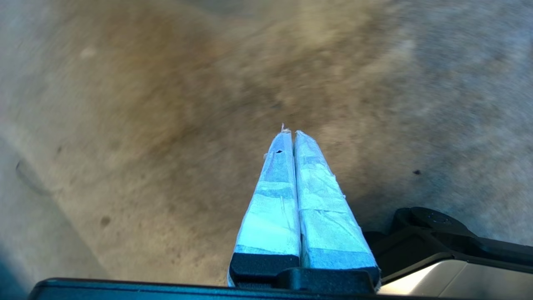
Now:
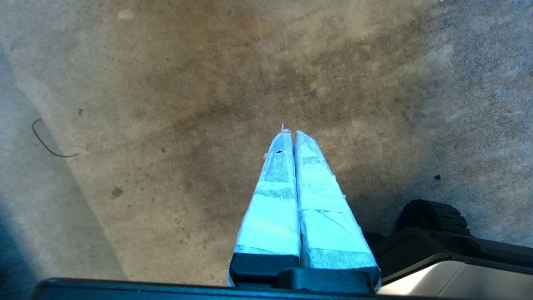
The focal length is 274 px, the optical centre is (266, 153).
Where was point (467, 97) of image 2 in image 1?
[436, 89]
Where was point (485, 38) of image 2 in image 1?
[445, 28]
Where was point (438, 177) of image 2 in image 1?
[418, 172]
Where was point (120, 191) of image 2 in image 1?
[108, 220]
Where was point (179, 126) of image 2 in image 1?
[154, 151]
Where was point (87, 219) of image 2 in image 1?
[81, 250]
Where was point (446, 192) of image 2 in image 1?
[428, 186]
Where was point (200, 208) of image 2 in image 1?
[186, 228]
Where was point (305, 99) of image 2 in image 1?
[272, 112]
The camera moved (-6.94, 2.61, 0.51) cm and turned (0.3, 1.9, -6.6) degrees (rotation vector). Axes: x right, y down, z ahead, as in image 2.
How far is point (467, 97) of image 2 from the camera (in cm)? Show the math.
In image 1: (436, 89)
Lens distortion: small
Without the rotation = (436, 89) rotated by (-0.3, -1.9, 6.6) degrees = (429, 111)
Disparity in x = 429 - 467 = -38 px
Pixels from centre = 429 - 266 = 163 px
Depth = (focal length * move right - pixels from centre * move ahead) / disparity = (274 * (-6.94) - 163 * 0.51) / (-38) = (-1901.56 - 83.13) / (-38) = -1984.69 / (-38) = 52.2 cm
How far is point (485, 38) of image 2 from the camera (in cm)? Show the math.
In image 1: (445, 28)
Lens distortion: small
Without the rotation = (445, 28) rotated by (-0.3, -1.9, 6.6) degrees = (445, 53)
Disparity in x = 445 - 485 = -40 px
Pixels from centre = 445 - 266 = 179 px
Depth = (focal length * move right - pixels from centre * move ahead) / disparity = (274 * (-6.94) - 179 * 0.51) / (-40) = (-1901.56 - 91.29) / (-40) = -1992.85 / (-40) = 49.8 cm
